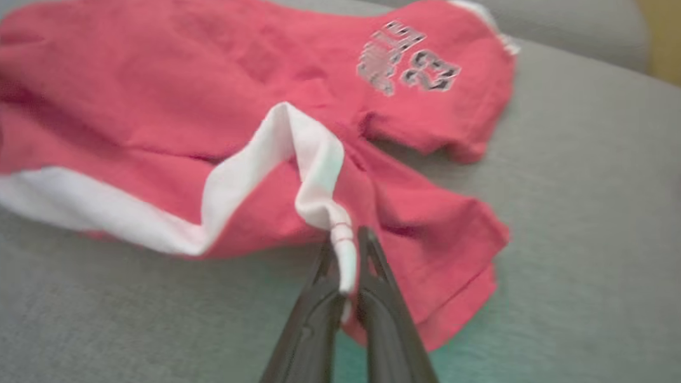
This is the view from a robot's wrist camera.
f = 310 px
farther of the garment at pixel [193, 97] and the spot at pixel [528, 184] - The spot at pixel [528, 184].
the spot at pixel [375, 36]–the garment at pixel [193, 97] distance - 129 mm.
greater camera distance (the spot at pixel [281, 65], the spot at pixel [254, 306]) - The spot at pixel [281, 65].
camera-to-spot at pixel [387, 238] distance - 131 mm.
